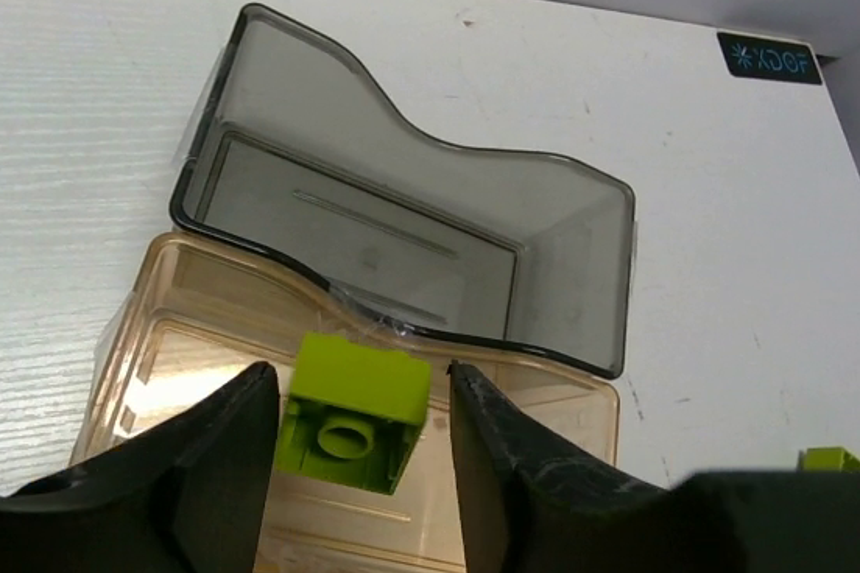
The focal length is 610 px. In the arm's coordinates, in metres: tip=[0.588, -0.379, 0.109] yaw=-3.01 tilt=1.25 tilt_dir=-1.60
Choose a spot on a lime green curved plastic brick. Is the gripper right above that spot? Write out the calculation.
Lime green curved plastic brick: at (355, 410)
Where the gripper would land: (362, 376)
Error right in the image: about -0.005 m
Error up in the image: about -0.010 m
Image right, in the arm's axes = (cos(yaw), sin(yaw)) = (cos(-3.01), sin(-3.01)) = (-0.991, -0.131)
Image up, in the arm's axes = (-sin(yaw), cos(yaw)) = (0.131, -0.991)
Move = error right * image right + error up * image up = -0.005 * (-0.991, -0.131) + (-0.010) * (0.131, -0.991) = (0.004, 0.011) m
Goal = tip + move = (0.588, -0.379) + (0.004, 0.011) = (0.592, -0.368) m
Distance to move = sqrt(0.004^2 + 0.011^2) = 0.012 m
Lined up (within 0.02 m)? 0.012 < 0.02, so yes
